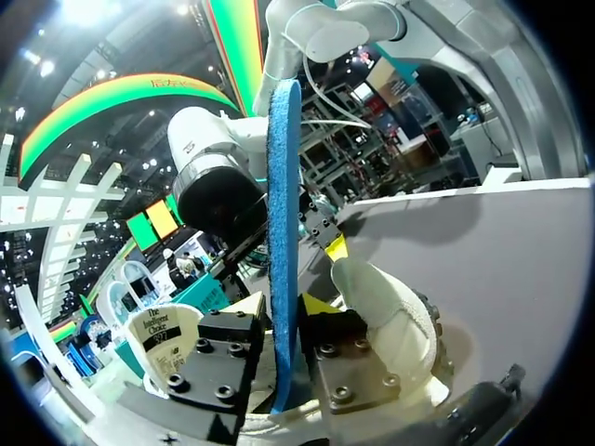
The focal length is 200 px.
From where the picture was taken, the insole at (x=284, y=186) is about 0.06 metres away.
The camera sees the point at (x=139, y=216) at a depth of 5.71 metres.
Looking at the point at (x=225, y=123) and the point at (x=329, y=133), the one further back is the point at (x=329, y=133).
